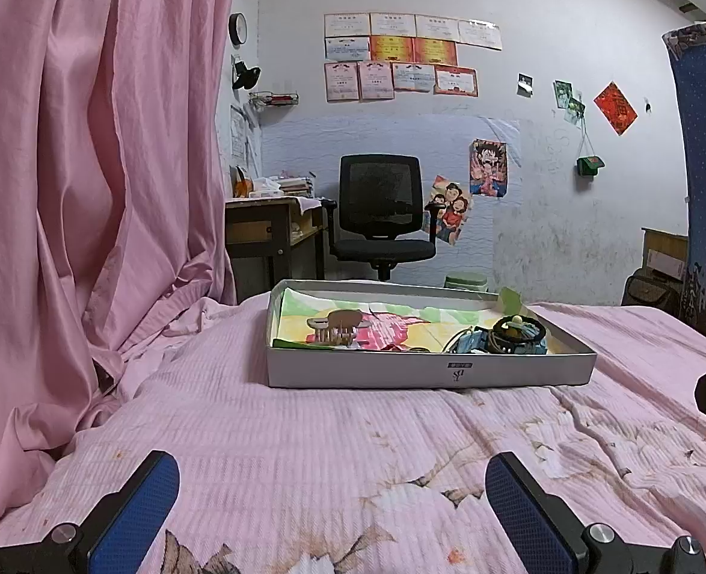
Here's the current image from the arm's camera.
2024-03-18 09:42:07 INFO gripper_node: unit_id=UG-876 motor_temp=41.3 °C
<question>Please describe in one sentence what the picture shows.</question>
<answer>The picture shows a shallow grey box of assorted small items on a bed with a pink floral cover, with two gripper fingers in the foreground and a black office chair, a desk and a wall of certificates in the background.</answer>
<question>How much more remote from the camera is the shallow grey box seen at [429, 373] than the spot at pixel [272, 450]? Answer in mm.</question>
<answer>111mm</answer>
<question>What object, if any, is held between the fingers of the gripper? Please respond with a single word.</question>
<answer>Nothing</answer>
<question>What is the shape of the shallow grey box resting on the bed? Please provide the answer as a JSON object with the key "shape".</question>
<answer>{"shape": "rectangular"}</answer>
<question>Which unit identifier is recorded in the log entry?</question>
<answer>The recorded unit identifier is UG-876.</answer>
